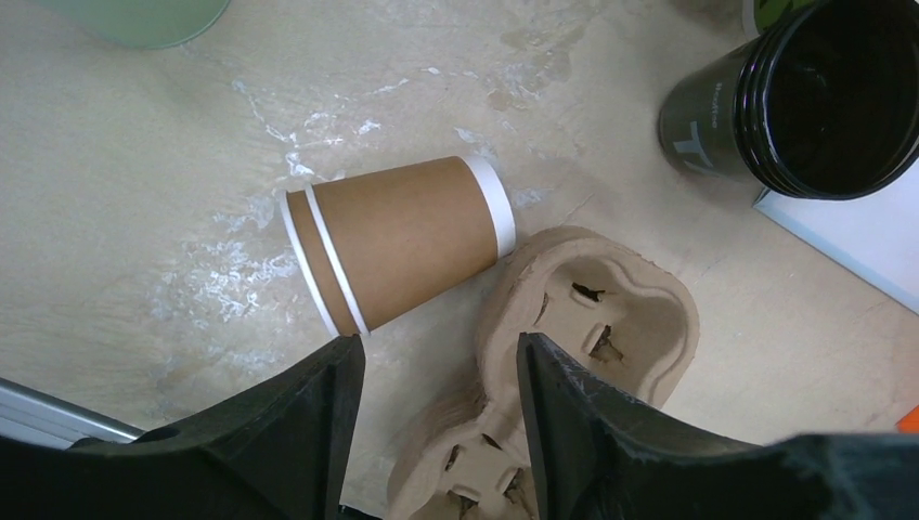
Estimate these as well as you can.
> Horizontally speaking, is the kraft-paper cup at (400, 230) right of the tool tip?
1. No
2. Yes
1.
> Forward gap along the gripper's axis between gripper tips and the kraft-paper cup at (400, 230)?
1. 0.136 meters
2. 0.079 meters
2.
